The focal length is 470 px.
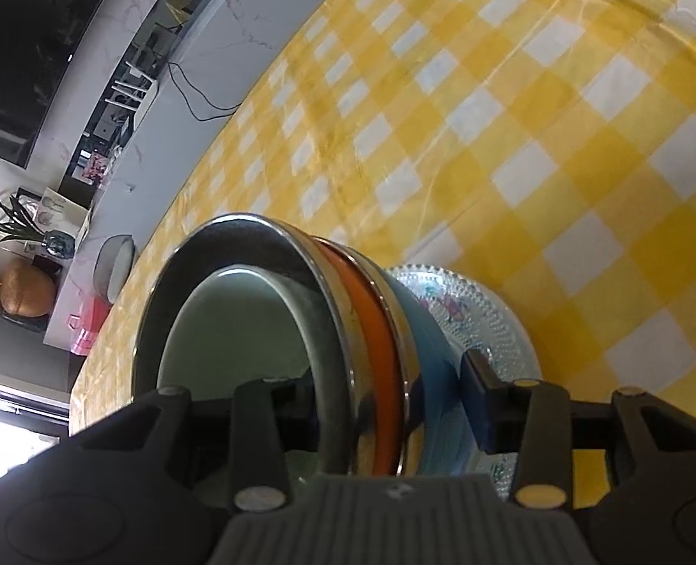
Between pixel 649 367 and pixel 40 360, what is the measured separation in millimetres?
3105

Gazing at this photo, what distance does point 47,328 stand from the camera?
2378 mm

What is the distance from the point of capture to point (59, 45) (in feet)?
4.72

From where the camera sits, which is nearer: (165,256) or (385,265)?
(385,265)

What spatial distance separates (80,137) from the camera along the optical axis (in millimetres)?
1856

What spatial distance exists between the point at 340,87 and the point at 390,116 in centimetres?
8.7

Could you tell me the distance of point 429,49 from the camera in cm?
30.2

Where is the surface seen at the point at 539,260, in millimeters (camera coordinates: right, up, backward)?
(84, 9, -201)

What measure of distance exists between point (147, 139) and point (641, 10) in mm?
1824

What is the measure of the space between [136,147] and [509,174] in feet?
5.94

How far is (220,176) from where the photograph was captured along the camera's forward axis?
51.1 centimetres

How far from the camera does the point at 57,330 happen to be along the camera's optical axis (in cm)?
240.3

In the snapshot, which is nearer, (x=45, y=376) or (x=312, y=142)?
(x=312, y=142)

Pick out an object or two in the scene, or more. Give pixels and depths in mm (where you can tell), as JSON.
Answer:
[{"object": "table", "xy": [538, 85], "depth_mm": 224}, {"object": "green bowl", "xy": [231, 335], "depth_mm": 163}, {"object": "glass plate", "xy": [487, 322]}, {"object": "blue wall", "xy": [433, 367], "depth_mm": 122}]

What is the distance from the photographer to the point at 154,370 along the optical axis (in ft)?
0.59

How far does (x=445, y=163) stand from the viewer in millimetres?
261

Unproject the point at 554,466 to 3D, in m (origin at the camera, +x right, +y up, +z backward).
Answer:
(0.030, -0.029, -0.064)

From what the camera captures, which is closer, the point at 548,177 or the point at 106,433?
the point at 106,433
